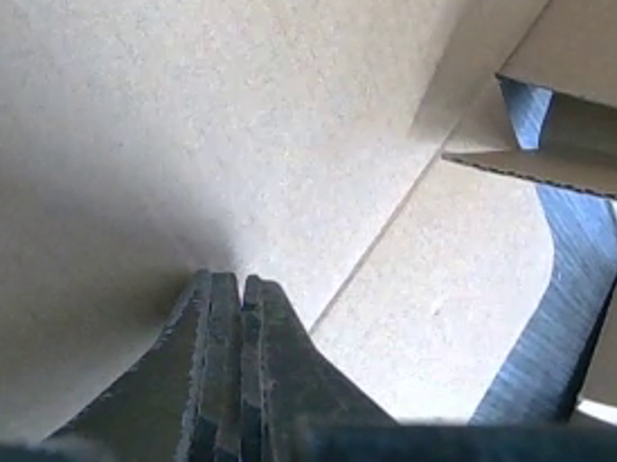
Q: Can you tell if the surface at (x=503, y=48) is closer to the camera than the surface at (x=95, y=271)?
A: No.
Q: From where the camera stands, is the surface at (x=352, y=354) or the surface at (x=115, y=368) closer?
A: surface at (x=115, y=368)
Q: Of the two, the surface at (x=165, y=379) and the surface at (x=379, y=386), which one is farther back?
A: surface at (x=379, y=386)
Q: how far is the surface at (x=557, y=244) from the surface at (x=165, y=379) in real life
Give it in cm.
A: 20.7
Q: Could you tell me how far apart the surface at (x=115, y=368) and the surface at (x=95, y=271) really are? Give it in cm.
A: 1.9
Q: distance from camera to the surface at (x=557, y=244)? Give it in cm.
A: 28.1
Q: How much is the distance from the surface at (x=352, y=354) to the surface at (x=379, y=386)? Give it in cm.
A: 1.9
